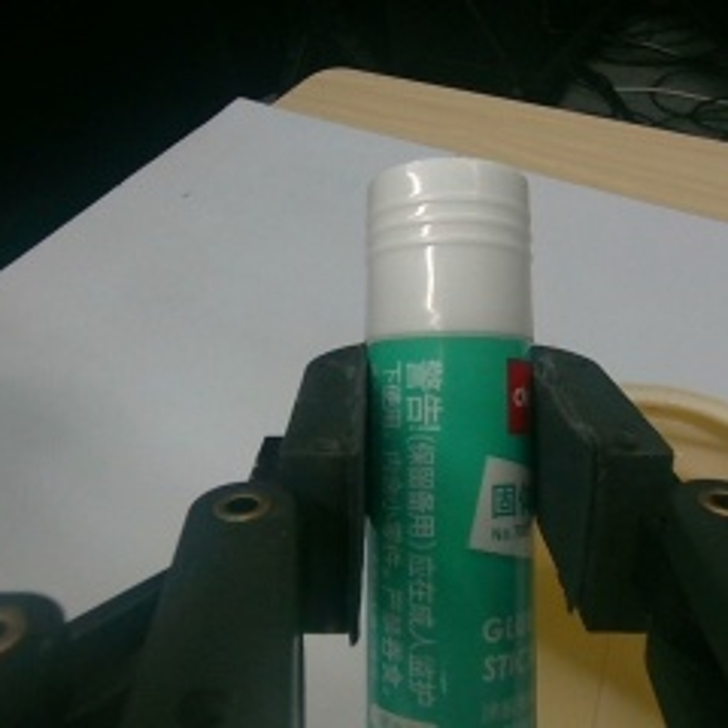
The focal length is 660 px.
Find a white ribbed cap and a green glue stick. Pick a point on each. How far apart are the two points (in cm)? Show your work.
White ribbed cap: pixel (447, 204), depth ≈ 8.0 cm
Green glue stick: pixel (450, 320), depth ≈ 7.8 cm
Offset in the image plane ≈ 1.4 cm
Depth offset = 8.0 − 7.8 = 0.2 cm
Distance = √(offset in the image plane² + depth offset²) = √(1.4² + 0.2²) = 1.4 cm
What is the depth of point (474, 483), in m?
0.081
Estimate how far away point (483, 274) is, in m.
0.080
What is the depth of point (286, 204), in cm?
40.0
